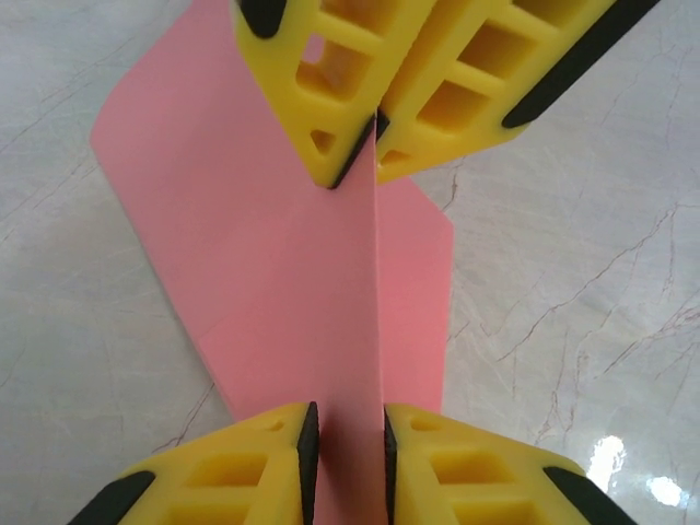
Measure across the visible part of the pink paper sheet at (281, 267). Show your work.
Physical size ≈ 8.9 cm
Endpoints: (191, 336), (389, 185)
Size in pixels = √((389 − 191)² + (336 − 185)²) = 249 px
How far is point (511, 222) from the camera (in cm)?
16.0
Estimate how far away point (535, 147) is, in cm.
18.0
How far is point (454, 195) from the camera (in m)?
0.16
